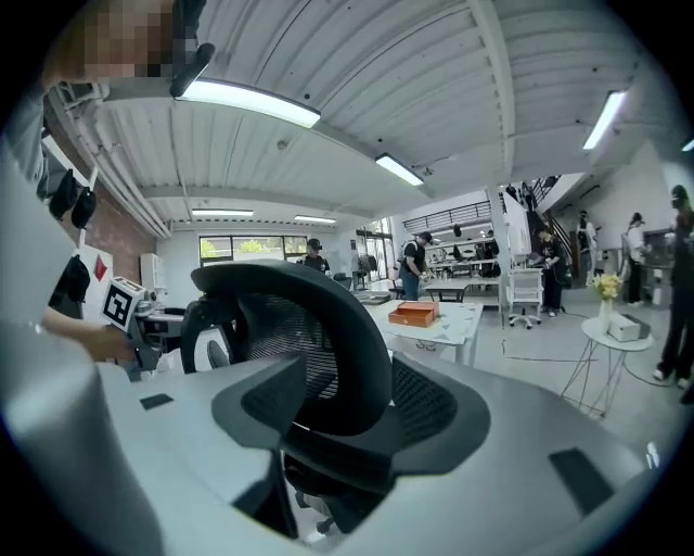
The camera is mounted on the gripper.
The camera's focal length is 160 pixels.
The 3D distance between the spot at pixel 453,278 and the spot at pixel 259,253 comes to 5618 millimeters.
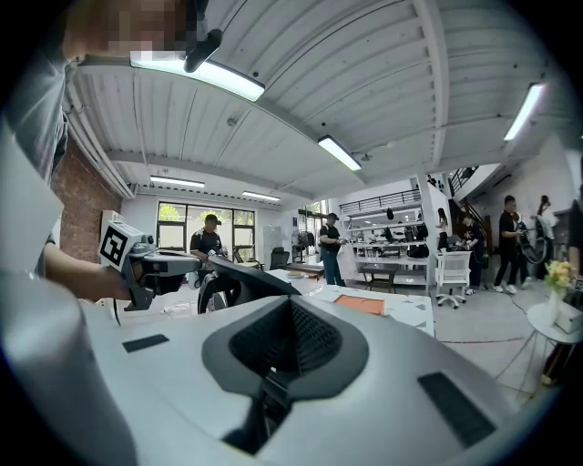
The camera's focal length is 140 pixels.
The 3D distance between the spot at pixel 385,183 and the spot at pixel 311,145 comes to 2439 millimeters.
